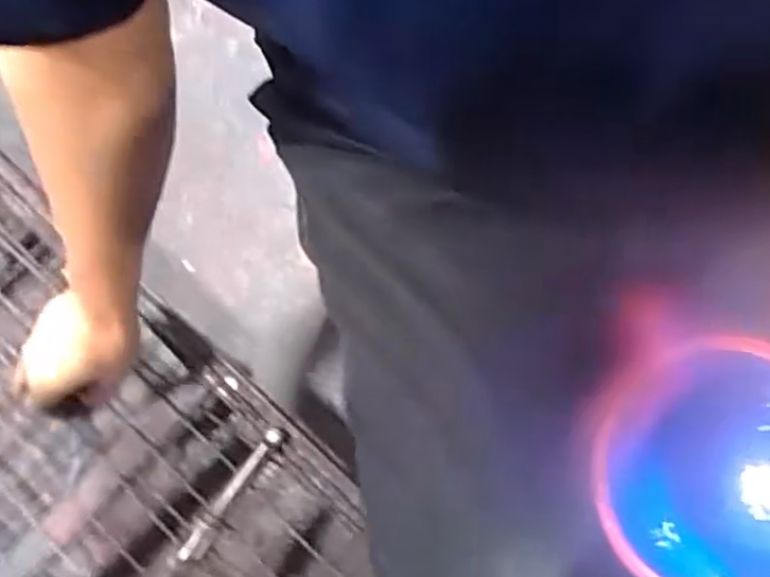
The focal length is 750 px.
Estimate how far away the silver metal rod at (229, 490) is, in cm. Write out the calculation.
Endpoints: (282, 428), (178, 565)
Physical size ≈ 14.2 cm
Apparent size = sqrt((282 - 178)^2 + (565 - 428)^2) = 172 px
Depth = focal length * physical size / apparent size = 750 * 14.2 / 172 = 61.9 cm
